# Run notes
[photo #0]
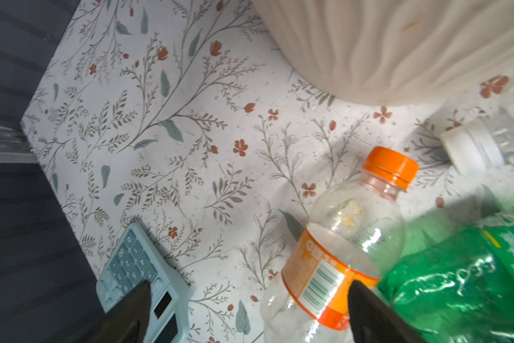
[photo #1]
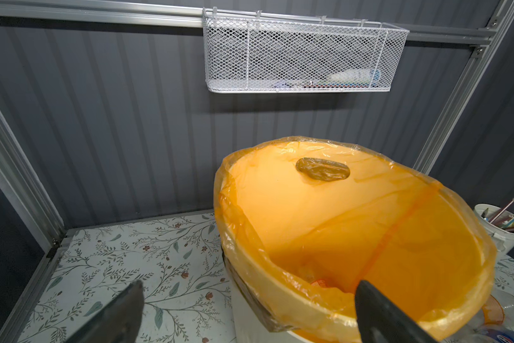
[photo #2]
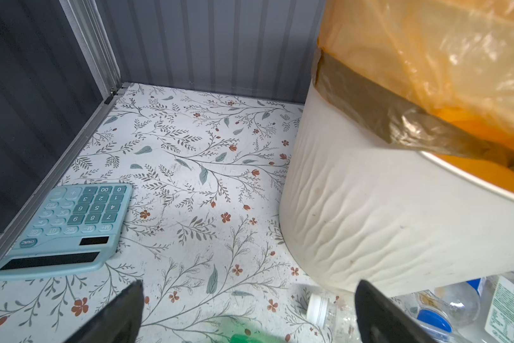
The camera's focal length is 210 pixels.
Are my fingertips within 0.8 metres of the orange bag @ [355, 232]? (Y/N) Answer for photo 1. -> Y
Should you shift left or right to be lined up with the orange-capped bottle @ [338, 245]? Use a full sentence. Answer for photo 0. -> Relative to the end effector, the orange-capped bottle @ [338, 245] falls on the right.
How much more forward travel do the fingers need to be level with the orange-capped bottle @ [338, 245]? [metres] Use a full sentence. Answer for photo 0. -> The forward distance from the fingertips along the gripper's pointing direction to the orange-capped bottle @ [338, 245] is 0.045 metres.
